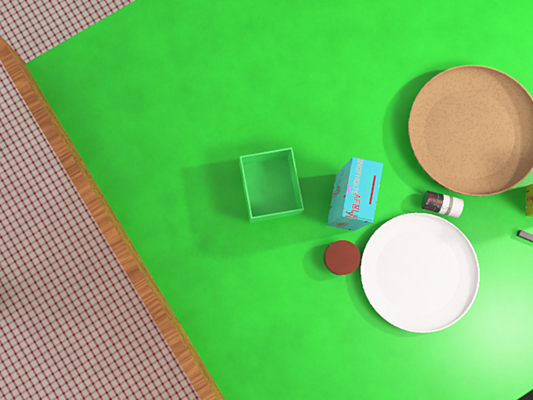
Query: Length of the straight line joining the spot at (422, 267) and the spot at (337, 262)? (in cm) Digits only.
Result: 15.1
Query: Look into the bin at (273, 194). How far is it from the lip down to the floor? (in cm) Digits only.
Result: 6.0
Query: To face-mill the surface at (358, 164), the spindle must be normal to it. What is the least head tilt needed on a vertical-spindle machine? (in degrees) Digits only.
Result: 0
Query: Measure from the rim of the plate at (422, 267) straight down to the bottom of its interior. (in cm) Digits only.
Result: 1.5
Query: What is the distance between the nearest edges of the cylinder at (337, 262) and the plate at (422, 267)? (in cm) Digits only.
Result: 0.4
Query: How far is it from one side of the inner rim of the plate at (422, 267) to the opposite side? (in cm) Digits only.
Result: 19.6
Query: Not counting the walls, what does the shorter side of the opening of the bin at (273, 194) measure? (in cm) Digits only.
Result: 8.4
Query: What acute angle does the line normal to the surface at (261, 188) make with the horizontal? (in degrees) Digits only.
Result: 90
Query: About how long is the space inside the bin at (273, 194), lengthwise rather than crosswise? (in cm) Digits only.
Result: 10.1
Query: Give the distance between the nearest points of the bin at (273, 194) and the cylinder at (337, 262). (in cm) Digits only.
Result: 7.3
